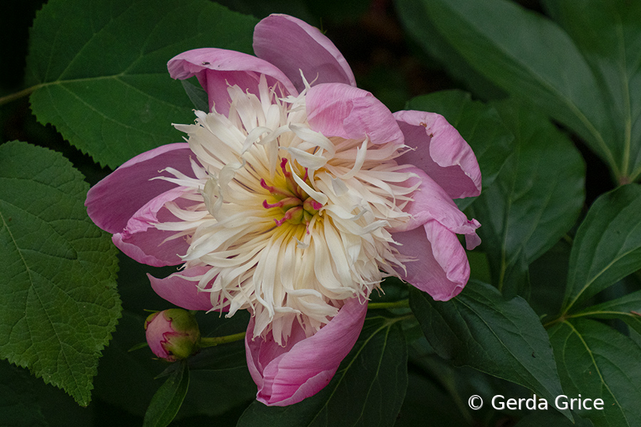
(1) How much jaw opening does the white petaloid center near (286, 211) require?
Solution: about 8.5 centimetres
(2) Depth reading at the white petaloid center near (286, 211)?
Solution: about 30.8 centimetres
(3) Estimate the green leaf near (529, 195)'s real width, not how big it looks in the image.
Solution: about 4.4 centimetres
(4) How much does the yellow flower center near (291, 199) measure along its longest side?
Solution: about 2.8 centimetres
